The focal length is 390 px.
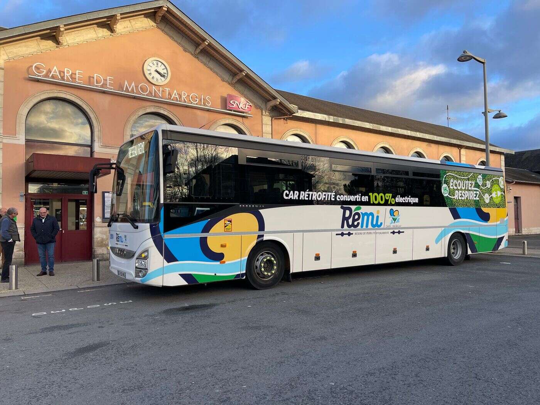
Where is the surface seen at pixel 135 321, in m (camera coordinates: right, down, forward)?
(-2.05, 1.82, 6.01)

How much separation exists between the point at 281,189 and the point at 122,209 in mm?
3329

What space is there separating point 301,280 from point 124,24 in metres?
11.3

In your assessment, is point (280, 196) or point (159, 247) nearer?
point (159, 247)

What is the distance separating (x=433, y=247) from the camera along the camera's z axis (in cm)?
1149

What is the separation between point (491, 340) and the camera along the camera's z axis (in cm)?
493

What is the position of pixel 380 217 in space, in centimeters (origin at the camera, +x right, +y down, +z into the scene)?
(288, 40, 1020)

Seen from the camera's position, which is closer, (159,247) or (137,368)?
(137,368)

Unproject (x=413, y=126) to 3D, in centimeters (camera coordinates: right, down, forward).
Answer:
(982, -518, 2684)

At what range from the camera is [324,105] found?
24078 millimetres

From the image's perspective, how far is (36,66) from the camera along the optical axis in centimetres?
1245

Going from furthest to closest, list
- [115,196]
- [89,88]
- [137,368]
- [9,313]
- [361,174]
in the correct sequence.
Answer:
1. [89,88]
2. [361,174]
3. [115,196]
4. [9,313]
5. [137,368]

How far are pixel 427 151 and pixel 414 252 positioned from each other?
15.5 m

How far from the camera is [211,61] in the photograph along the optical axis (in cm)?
1625

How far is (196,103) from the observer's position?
1559cm

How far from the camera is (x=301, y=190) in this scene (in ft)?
29.1

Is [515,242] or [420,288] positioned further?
[515,242]

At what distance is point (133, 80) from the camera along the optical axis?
14227mm

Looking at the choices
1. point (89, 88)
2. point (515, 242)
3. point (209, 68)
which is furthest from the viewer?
point (515, 242)

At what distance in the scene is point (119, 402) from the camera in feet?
11.0

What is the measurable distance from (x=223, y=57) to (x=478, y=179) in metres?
10.7

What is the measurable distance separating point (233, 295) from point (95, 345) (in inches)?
126

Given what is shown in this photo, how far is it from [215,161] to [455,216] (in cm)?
812
